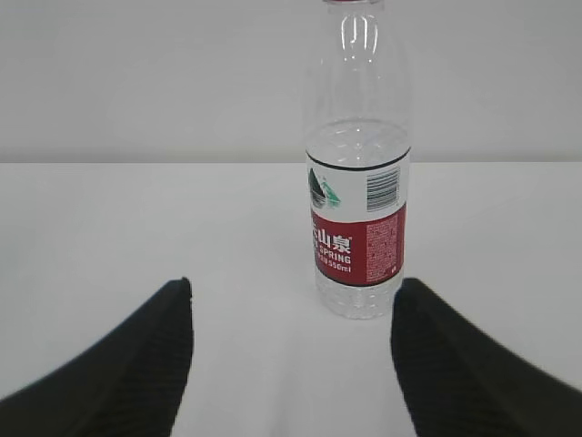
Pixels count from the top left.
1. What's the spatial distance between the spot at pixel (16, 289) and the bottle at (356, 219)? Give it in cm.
Approximately 30 cm.
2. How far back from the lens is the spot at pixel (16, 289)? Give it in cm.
Approximately 37 cm.
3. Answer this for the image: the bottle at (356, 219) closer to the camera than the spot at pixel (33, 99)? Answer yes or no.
Yes.
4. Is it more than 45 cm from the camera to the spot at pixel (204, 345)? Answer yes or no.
No.
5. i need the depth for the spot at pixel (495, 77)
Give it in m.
Its depth is about 0.45 m.
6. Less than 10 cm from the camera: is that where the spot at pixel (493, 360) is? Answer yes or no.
Yes.
